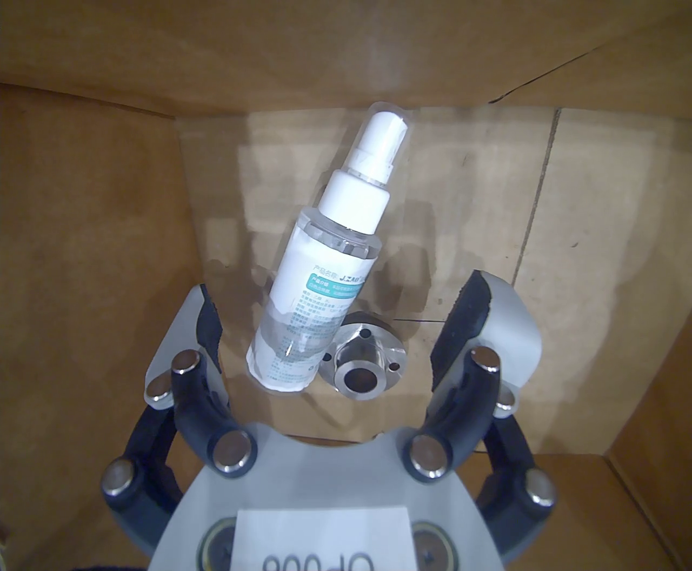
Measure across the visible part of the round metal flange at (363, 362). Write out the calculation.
Physical size ≈ 4.4 cm
Edge pixels: (344, 394), (387, 324)
Size in the image = √((387 − 344)² + (394 − 324)²) = 82 px
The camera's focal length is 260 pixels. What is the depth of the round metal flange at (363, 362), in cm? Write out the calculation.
Distance from the camera = focal length × physical size ÷ size in the image = 260 × 4.4 ÷ 82 = 14.0 cm
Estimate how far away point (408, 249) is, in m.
0.13
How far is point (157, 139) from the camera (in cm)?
11.8
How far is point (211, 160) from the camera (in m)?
0.13
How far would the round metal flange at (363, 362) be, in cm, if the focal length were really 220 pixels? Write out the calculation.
Distance from the camera = focal length × physical size ÷ size in the image = 220 × 4.4 ÷ 82 = 11.8 cm
